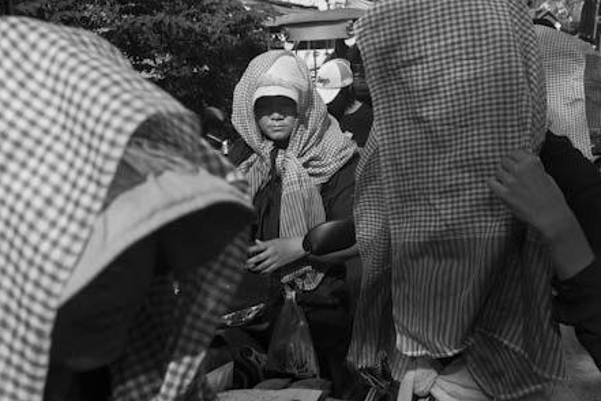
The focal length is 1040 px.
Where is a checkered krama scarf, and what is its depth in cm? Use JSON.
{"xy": [297, 157], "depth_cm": 283.9}
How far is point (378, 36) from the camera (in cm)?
199.3
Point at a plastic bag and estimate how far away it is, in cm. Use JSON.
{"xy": [292, 341], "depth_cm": 249.2}
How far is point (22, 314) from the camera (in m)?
1.46
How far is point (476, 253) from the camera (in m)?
1.98
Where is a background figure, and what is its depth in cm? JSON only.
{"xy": [295, 195], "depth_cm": 272.5}
